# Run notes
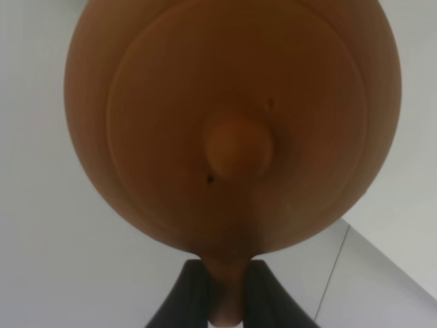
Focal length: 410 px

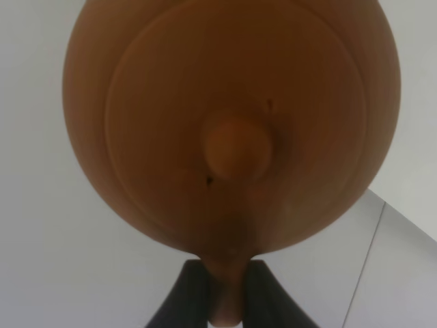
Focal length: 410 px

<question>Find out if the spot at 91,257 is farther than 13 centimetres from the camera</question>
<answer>Yes</answer>
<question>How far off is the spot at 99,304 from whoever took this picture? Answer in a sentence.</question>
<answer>The camera is 31.4 centimetres from the spot at 99,304.</answer>
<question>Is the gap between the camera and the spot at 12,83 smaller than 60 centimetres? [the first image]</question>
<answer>Yes</answer>
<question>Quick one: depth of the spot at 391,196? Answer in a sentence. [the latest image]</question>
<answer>The spot at 391,196 sits about 32.0 centimetres away.</answer>
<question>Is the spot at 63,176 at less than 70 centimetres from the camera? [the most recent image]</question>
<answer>Yes</answer>
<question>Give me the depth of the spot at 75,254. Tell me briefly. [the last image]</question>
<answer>About 30.2 centimetres from the camera.</answer>
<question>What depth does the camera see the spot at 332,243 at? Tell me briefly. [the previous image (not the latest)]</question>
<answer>Close to 33.3 centimetres.</answer>
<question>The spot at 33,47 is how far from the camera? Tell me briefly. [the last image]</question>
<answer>Estimated at 26.9 centimetres.</answer>
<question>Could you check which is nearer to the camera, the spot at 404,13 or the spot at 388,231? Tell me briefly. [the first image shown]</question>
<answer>Closer: the spot at 404,13</answer>
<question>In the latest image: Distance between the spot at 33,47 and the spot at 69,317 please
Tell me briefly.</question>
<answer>Around 19.2 centimetres, point to point.</answer>
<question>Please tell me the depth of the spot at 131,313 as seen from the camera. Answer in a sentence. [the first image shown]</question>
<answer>That's 32.6 centimetres.</answer>
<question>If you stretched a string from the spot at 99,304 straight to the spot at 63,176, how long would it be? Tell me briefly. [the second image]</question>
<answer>Around 10.0 centimetres, point to point.</answer>
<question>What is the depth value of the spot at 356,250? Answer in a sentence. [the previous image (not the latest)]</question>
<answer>That's 33.6 centimetres.</answer>
